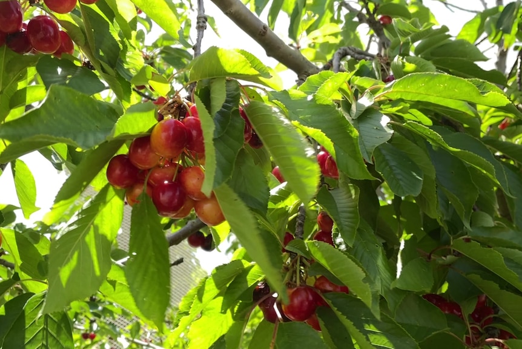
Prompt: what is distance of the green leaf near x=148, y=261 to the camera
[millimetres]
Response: 391 mm

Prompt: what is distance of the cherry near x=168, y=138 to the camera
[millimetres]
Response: 377 mm

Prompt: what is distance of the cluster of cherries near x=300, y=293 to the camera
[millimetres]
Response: 449 mm

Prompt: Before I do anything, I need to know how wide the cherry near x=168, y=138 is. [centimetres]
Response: 2.2 cm

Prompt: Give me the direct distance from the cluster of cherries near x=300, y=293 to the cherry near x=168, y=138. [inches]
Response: 5.7 in

